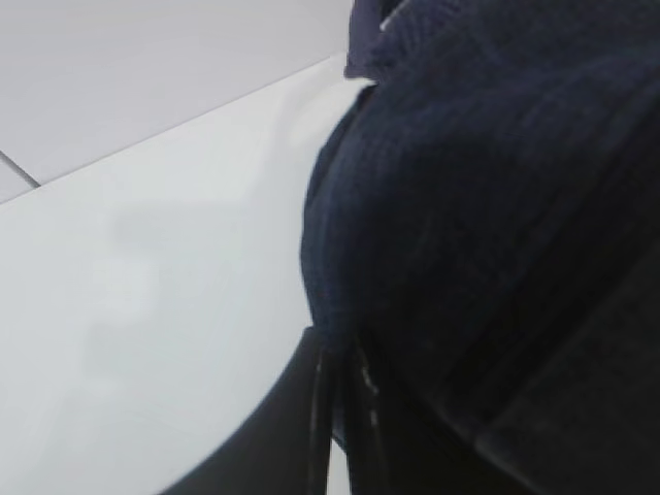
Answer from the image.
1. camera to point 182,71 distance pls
Looks like 36.8 centimetres.
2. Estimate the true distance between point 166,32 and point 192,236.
Roughly 14.7 centimetres in a straight line.
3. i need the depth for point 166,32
Depth: 34.4 centimetres.
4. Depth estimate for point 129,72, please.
35.6 centimetres or so.
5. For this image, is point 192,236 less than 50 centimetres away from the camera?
Yes.
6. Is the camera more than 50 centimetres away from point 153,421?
No.
